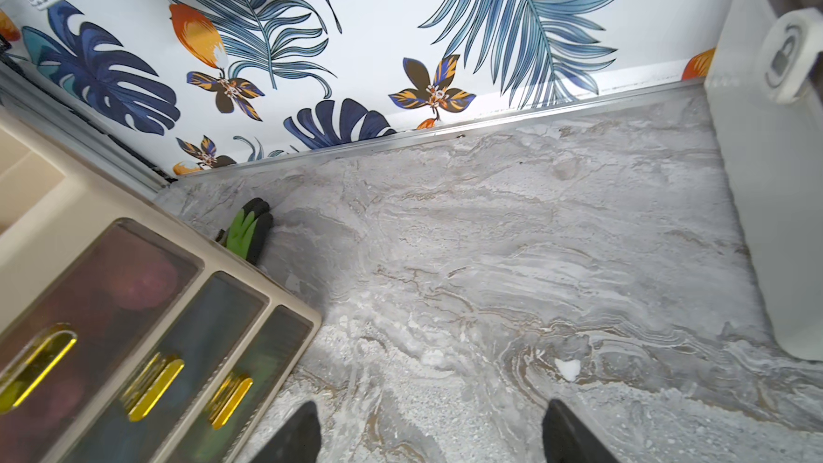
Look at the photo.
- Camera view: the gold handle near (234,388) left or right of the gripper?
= left
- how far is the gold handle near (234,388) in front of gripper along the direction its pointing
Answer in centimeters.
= 15.1
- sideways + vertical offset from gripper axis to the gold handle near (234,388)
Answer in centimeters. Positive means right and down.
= -19.8, 17.0
